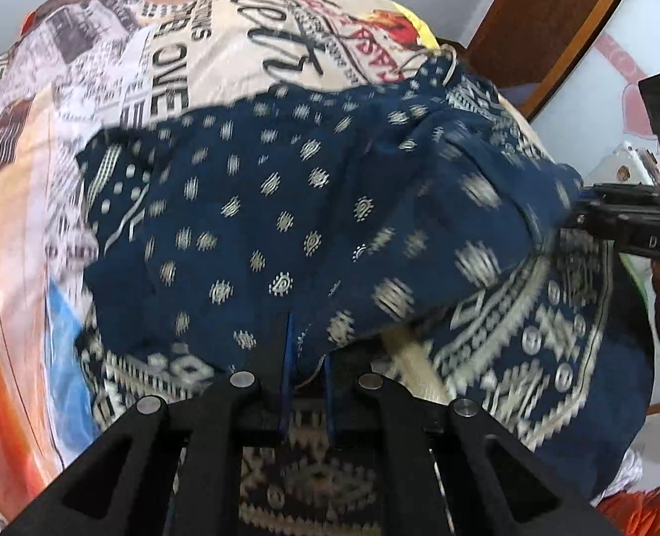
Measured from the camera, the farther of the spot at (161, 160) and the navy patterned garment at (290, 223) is the spot at (161, 160).
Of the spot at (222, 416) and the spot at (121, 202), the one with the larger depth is the spot at (121, 202).
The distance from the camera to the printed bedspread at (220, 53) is 0.25 meters.
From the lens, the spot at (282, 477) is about 0.13 meters away.
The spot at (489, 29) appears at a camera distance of 1.45 meters.
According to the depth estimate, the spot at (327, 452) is 0.13 meters from the camera.
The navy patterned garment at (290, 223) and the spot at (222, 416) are 0.11 meters apart.
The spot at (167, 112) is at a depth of 0.25 meters.
